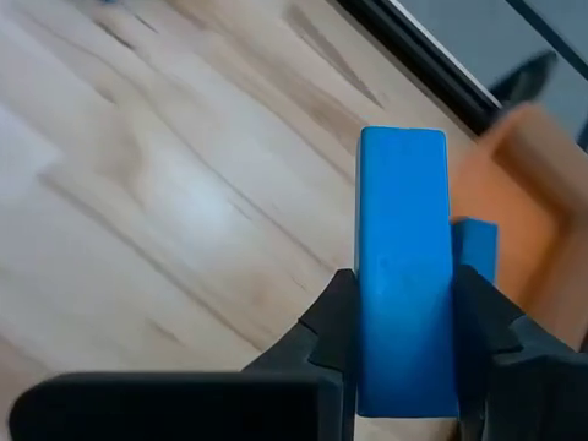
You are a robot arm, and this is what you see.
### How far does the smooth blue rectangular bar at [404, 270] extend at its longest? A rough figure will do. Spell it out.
Seventy-four millimetres

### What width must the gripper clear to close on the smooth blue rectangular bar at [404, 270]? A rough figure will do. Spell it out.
Twenty-four millimetres

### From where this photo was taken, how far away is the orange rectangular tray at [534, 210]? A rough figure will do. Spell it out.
Three hundred fifty-one millimetres

